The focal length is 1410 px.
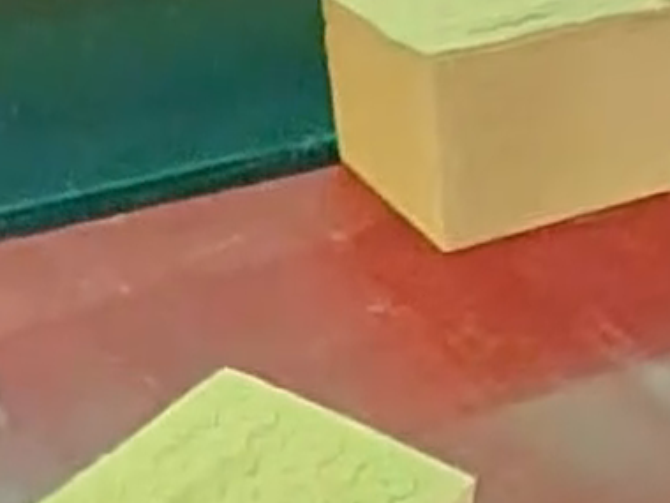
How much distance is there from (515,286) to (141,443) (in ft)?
0.834

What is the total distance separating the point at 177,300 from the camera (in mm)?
716

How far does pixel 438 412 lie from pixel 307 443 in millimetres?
129

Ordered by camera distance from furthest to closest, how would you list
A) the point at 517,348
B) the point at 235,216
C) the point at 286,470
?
1. the point at 235,216
2. the point at 517,348
3. the point at 286,470

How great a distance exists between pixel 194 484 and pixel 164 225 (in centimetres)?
27.9

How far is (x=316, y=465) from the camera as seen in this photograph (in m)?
0.519

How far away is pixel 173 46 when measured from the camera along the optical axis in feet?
3.341

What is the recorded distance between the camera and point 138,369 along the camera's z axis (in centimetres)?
66.0

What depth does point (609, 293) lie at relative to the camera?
71.5cm

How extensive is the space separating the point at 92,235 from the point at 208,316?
0.281 ft

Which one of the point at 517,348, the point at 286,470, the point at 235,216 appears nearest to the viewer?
the point at 286,470

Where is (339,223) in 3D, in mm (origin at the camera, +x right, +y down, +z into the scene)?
(2, -15, 757)

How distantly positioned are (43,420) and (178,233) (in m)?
0.174

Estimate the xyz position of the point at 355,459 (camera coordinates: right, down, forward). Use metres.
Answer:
(0.007, 0.077, 0.523)

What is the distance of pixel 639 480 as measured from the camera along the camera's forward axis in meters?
0.619

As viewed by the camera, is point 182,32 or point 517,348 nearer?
point 517,348

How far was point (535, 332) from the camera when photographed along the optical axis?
692 millimetres

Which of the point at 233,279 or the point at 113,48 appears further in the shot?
the point at 113,48

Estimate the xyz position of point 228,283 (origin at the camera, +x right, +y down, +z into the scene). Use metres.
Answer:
(-0.056, 0.017, 0.738)

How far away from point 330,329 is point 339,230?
0.221 ft

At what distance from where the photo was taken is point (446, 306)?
27.85 inches

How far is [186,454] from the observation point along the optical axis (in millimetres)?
520

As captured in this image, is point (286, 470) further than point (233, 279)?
No
